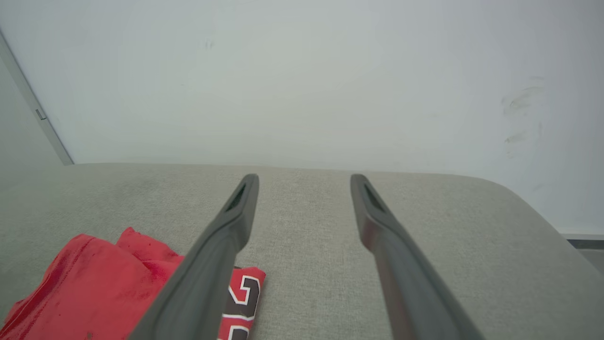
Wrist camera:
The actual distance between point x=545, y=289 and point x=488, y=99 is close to 0.438 metres.
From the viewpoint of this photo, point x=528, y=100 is 0.504 metres away.
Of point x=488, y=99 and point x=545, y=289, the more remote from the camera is point x=488, y=99.
